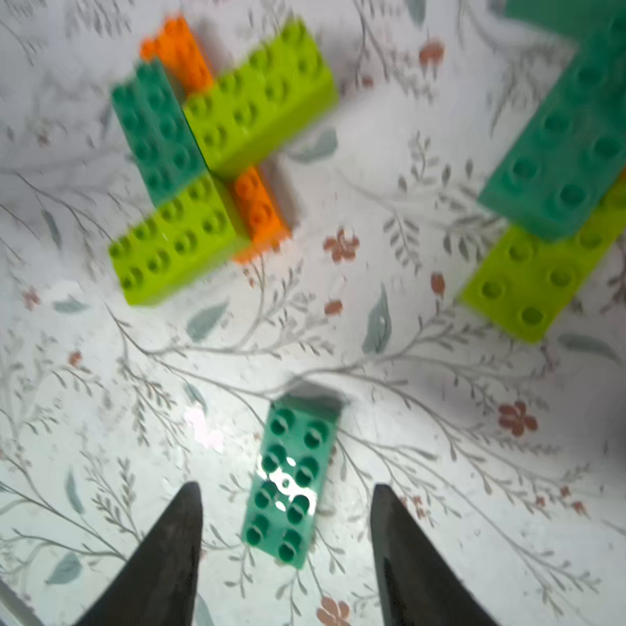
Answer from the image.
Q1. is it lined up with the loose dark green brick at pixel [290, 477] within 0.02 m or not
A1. no

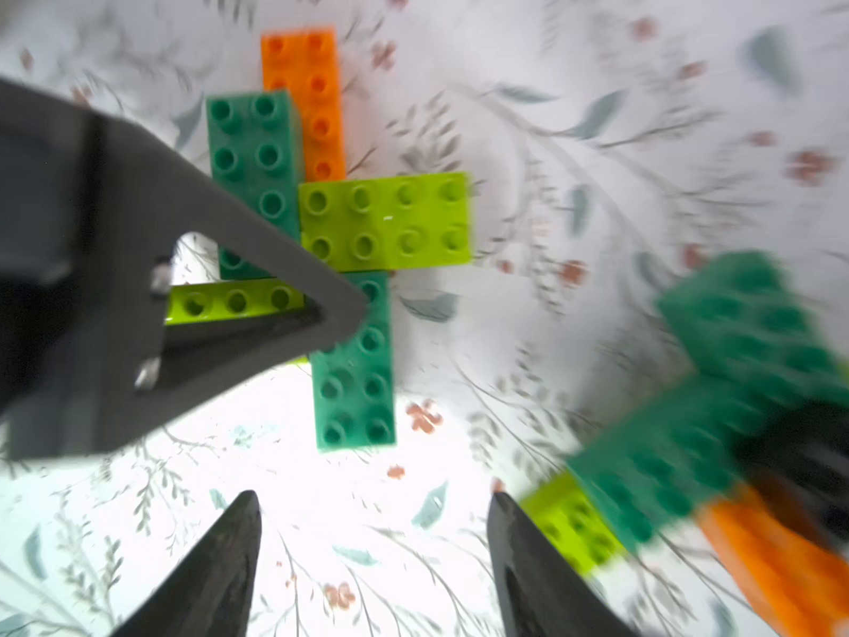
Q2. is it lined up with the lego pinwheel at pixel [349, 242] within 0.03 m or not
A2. no

